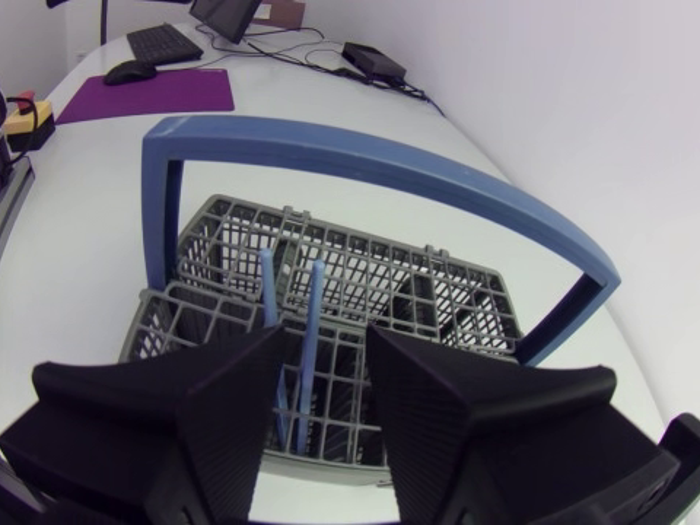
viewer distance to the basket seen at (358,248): 21.8 centimetres
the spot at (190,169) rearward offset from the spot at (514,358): 20.3 centimetres
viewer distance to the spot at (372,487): 21.6 centimetres
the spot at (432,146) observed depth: 65.2 centimetres
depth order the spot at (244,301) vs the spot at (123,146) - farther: The spot at (123,146)
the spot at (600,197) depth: 48.5 centimetres
